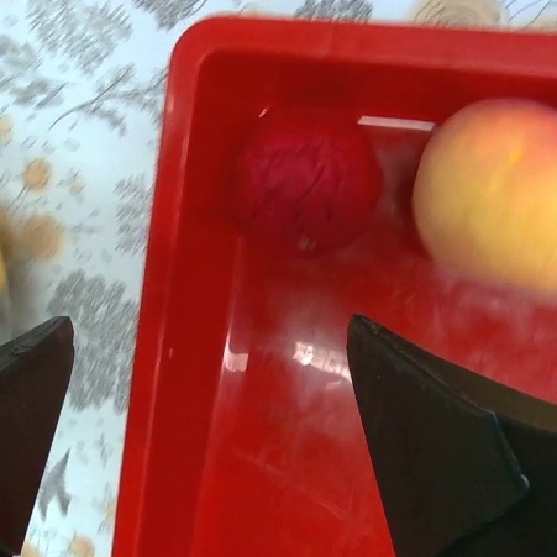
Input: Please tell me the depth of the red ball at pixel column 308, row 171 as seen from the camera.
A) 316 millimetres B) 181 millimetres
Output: B) 181 millimetres
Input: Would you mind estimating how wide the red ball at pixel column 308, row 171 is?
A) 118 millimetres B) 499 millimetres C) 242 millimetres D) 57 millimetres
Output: D) 57 millimetres
